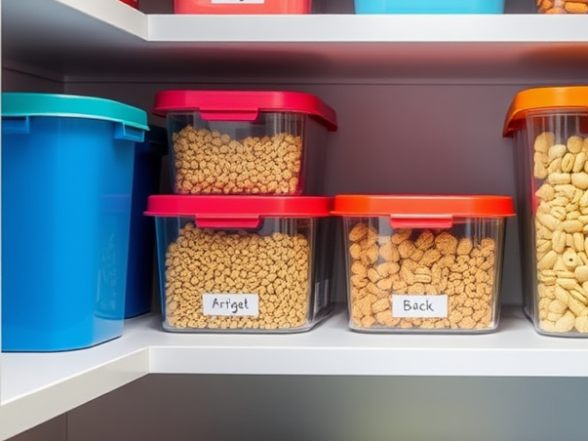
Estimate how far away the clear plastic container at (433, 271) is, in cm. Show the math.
Edge pixels: (334, 214), (513, 214)
Actual size ≈ 22.4 cm
Apparent size = 513 − 334 = 179 px
Focal length ≈ 940 px
Distance = focal length × actual size / apparent size = 940 × 22.4 / 179 = 117.6 cm
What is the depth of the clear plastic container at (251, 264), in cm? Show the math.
Edge pixels: (157, 260), (333, 260)
Actual size ≈ 22.1 cm
Apparent size = 333 − 157 = 176 px
Distance = focal length × actual size / apparent size = 940 × 22.1 / 176 = 118.0 cm
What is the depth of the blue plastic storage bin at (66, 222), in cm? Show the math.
Edge pixels: (74, 95), (74, 350)
Actual size ≈ 27.0 cm
Apparent size = 350 − 95 = 255 px
Distance = focal length × actual size / apparent size = 940 × 27.0 / 255 = 99.5 cm
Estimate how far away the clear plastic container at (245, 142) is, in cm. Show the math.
Edge pixels: (153, 112), (335, 112)
Actual size ≈ 23.0 cm
Apparent size = 335 − 153 = 182 px
Distance = focal length × actual size / apparent size = 940 × 23.0 / 182 = 118.8 cm
